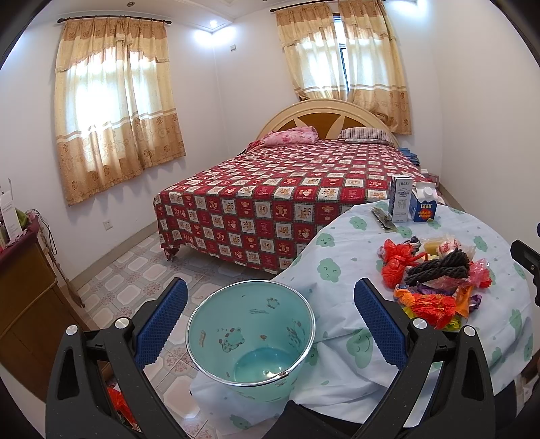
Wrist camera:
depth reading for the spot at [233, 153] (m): 3.22
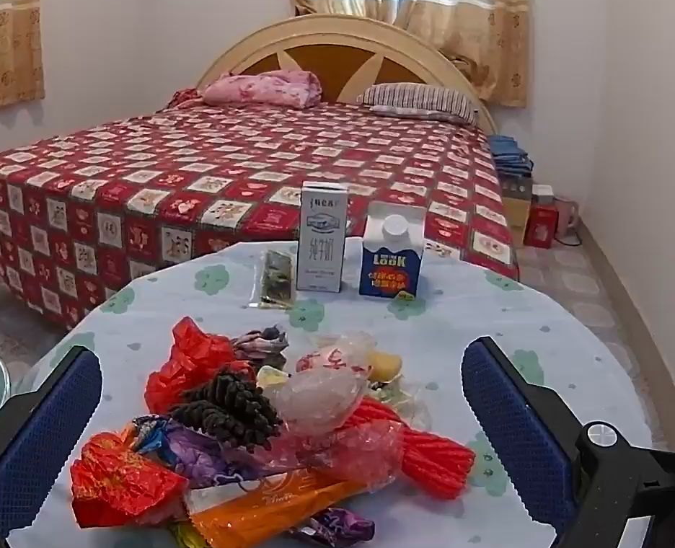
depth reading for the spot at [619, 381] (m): 0.40
